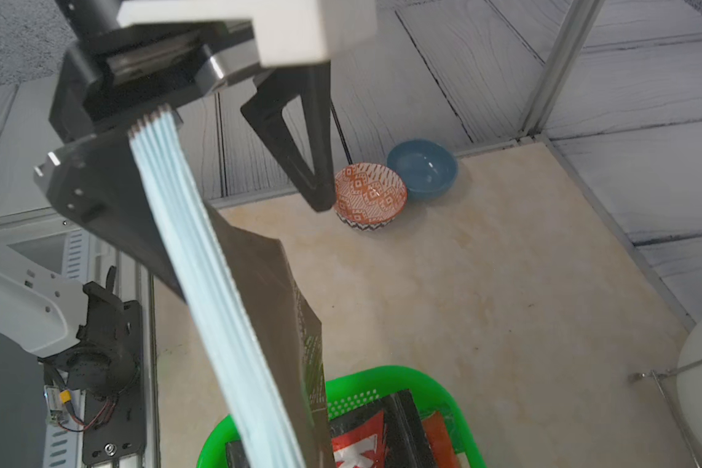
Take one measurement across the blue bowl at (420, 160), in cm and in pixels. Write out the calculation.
Real size ~ 10.8 cm
Opposite edges: (406, 141), (444, 193)
Apparent size = sqrt((444 - 406)**2 + (193 - 141)**2) = 64 px
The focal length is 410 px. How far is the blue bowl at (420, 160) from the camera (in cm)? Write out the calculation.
Distance = focal length * real size / apparent size = 410 * 10.8 / 64 = 69.2 cm
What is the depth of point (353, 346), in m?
0.54
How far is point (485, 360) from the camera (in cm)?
52.3
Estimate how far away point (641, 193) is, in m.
0.60
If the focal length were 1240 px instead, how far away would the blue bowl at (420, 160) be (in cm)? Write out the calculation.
Distance = focal length * real size / apparent size = 1240 * 10.8 / 64 = 209.2 cm
